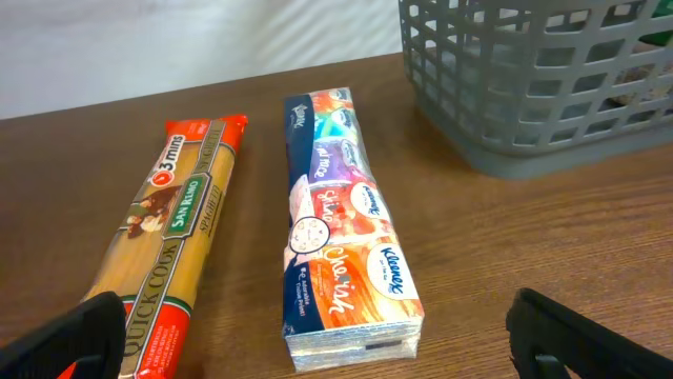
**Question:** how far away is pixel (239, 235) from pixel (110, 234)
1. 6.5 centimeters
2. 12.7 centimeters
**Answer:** 2.

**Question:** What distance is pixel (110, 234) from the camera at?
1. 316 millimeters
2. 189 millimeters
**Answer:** 1.

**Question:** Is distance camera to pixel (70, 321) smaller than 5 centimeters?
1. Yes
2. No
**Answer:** 2.

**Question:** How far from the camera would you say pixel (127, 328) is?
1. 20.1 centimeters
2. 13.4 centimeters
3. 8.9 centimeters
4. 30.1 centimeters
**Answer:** 1.

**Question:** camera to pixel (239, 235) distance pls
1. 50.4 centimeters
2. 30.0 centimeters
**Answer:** 2.

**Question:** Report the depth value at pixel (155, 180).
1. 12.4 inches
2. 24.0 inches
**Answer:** 1.

